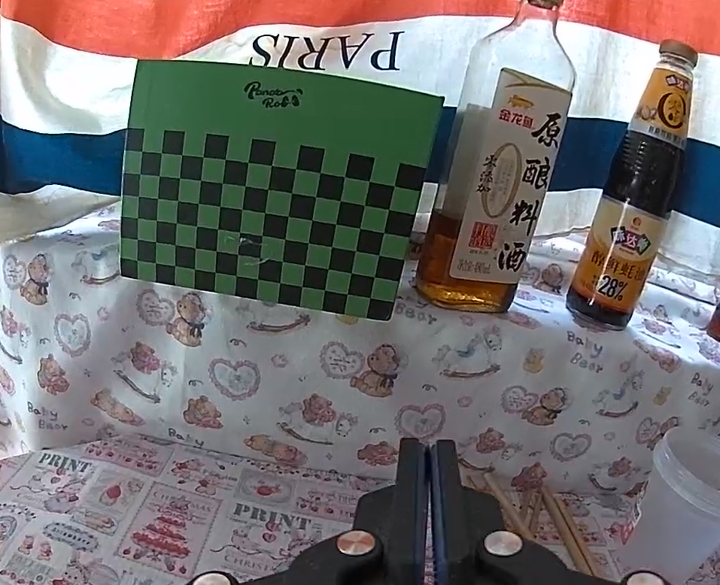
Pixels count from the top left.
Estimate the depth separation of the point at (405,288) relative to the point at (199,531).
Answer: around 6.0 cm
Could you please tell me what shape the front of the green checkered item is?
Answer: Roughly rectangular
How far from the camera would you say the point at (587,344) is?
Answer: around 30.4 cm
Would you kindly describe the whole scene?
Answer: A green and black checkered item stands beside two labelled bottles on a ledge covered with teddy bear patterned fabric, with a striped cloth printed with PARIS behind them. In front, a dark gripper reaches over a lower surface with a Christmas-themed print. A translucent cup and some thin wooden sticks are at the lower right.
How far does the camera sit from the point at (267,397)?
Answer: around 31.0 cm
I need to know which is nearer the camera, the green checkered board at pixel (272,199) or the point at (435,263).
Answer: the green checkered board at pixel (272,199)
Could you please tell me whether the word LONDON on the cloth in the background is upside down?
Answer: The upside-down word on the cloth is actually PARIS, not LONDON.
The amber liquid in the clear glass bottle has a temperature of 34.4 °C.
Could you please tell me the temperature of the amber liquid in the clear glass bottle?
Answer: The amber liquid in the clear glass bottle is at 34.4 °C.
